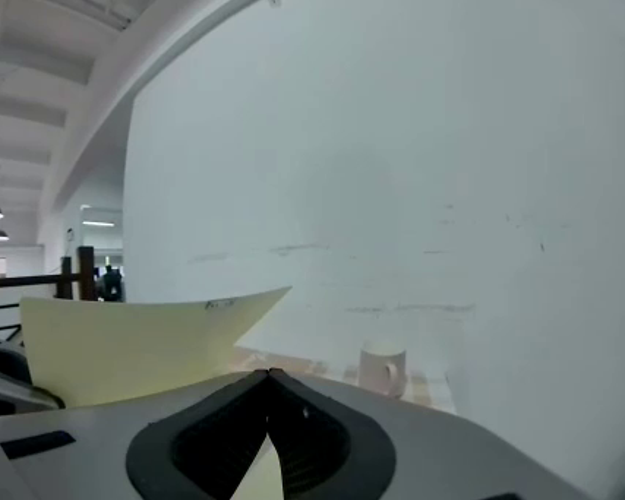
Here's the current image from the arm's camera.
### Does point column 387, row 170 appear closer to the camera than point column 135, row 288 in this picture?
yes

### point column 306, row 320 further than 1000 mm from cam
no

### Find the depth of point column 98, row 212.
3214 mm

